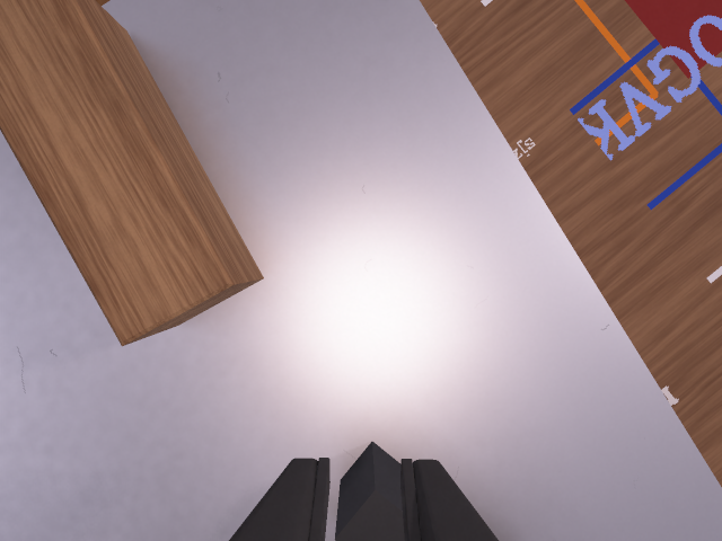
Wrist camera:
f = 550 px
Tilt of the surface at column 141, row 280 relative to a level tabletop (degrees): 0
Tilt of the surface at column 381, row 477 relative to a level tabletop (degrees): 90
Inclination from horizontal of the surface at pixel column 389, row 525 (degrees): 0
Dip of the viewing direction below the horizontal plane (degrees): 89
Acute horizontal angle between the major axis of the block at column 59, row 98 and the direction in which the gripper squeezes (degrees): 61
